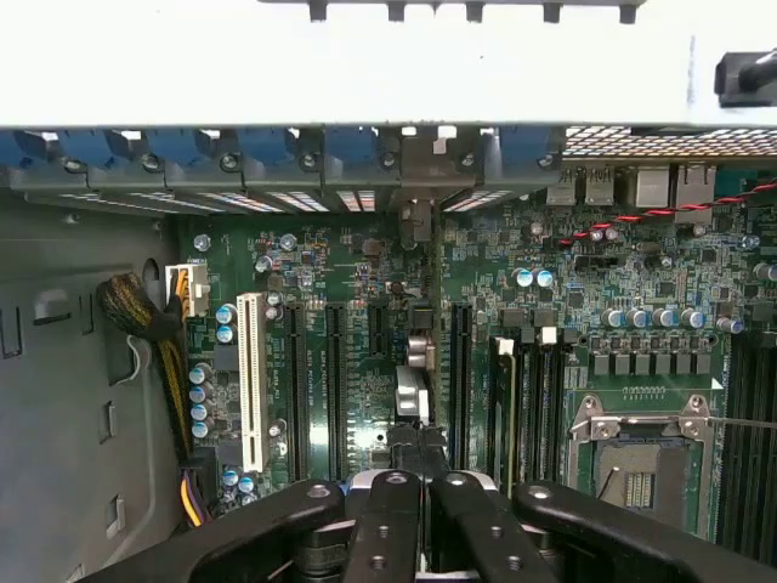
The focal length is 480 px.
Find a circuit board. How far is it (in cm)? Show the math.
Position in the image: (573, 357)
Opposite edges: (189, 345), (728, 372)
Span in the image = √((728 - 189)² + (372 - 345)²) = 540 px
Physical span ≈ 27.5 cm
Depth = focal length · physical span / span in the image = 480 · 27.5 / 540 = 24.4 cm
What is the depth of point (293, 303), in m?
0.235
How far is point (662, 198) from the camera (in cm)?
20.6
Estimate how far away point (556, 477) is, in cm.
24.6
